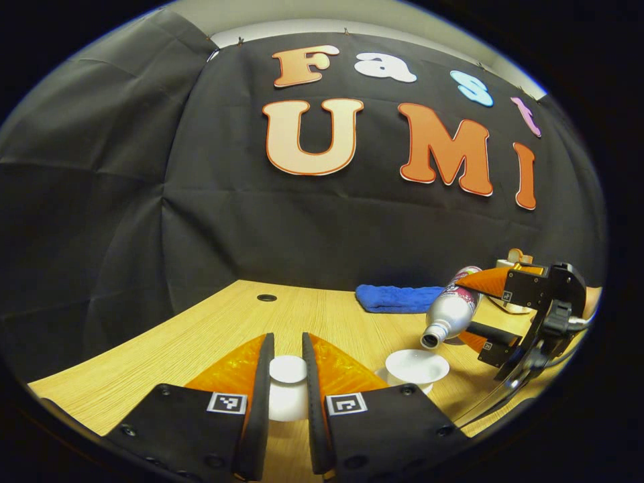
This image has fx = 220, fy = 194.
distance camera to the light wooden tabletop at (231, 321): 39.1 cm
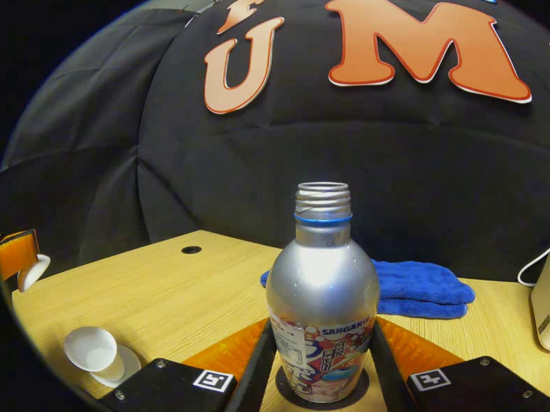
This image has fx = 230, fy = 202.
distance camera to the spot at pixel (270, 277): 10.7 cm
